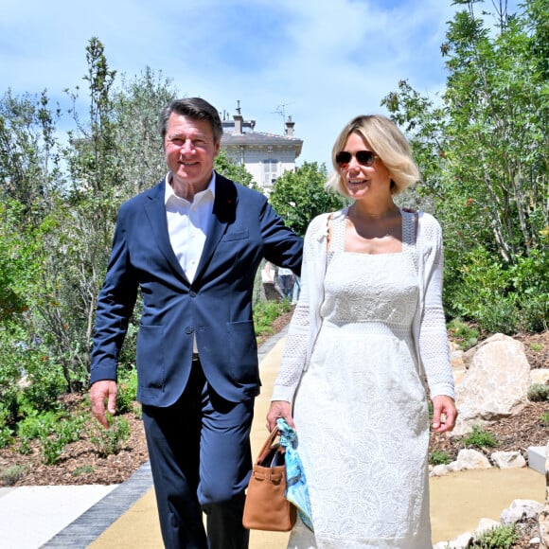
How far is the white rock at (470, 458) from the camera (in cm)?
548.0
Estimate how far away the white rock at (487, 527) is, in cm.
381.1
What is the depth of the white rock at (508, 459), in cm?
538.7
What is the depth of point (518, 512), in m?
3.92
